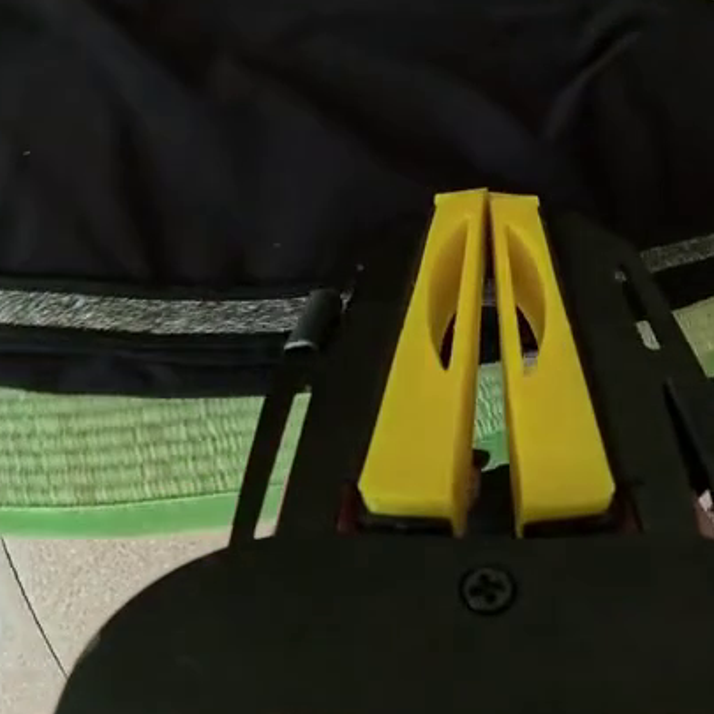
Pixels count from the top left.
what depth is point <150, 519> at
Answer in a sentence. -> In this image, the depth of point <150, 519> is roughly 9.5 inches.
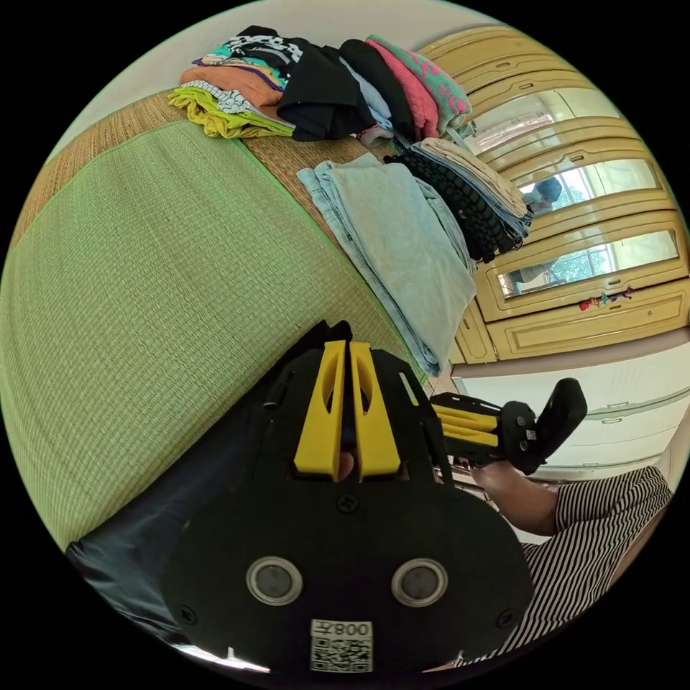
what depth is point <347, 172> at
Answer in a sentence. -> In this image, the depth of point <347, 172> is roughly 11.5 inches.
